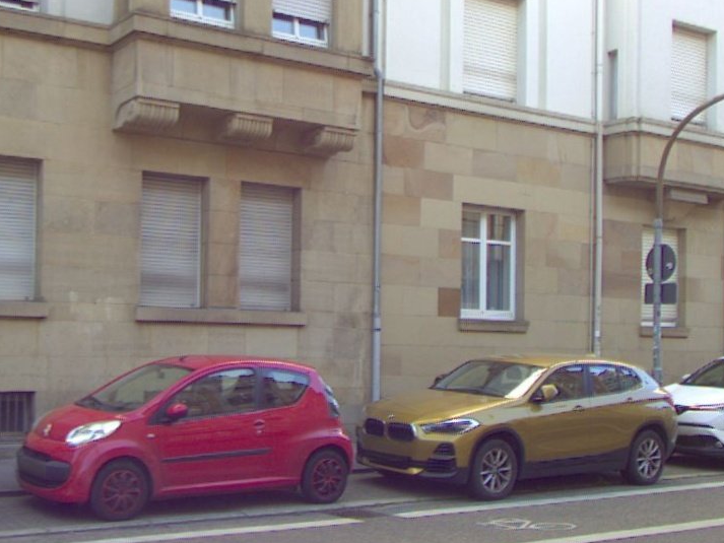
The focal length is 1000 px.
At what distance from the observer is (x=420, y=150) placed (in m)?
16.3

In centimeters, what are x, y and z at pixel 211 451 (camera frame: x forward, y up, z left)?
(951, -167, 146)

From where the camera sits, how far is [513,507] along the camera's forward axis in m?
9.82

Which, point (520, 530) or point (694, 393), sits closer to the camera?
point (520, 530)

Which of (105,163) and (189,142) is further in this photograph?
(189,142)

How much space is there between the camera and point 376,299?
1562 cm

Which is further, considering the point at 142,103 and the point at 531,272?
the point at 531,272

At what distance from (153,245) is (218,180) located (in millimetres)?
1286

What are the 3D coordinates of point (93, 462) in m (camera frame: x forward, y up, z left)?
(8.69, -1.65, 2.41)

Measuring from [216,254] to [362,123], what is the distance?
3.27 meters

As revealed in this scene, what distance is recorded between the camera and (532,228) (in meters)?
17.8

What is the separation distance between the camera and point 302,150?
1487 centimetres

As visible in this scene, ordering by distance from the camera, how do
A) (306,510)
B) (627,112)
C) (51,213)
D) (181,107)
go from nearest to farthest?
(306,510), (51,213), (181,107), (627,112)

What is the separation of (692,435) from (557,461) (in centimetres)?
335

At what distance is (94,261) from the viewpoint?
499 inches

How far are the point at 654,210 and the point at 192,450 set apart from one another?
10.4m

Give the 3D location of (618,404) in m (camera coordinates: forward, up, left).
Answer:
(12.70, -1.57, -3.07)

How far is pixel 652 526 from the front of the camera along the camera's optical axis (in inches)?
349

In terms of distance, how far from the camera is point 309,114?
1410 centimetres

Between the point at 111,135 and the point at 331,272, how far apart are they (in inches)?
155

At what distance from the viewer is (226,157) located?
14011mm

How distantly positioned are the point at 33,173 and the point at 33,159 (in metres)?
0.16

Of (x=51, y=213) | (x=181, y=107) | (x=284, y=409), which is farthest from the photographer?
(x=181, y=107)
